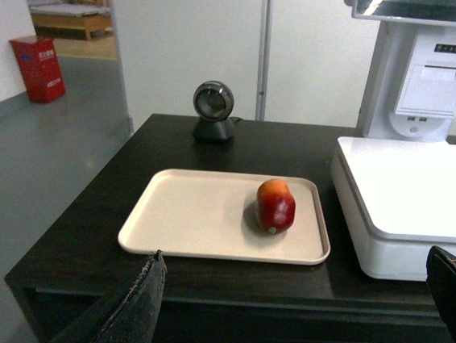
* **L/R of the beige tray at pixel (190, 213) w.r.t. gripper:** left
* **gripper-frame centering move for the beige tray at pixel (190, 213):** left: 4.9 inches; down: 9.1 inches
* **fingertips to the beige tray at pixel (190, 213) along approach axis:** 14.0 inches
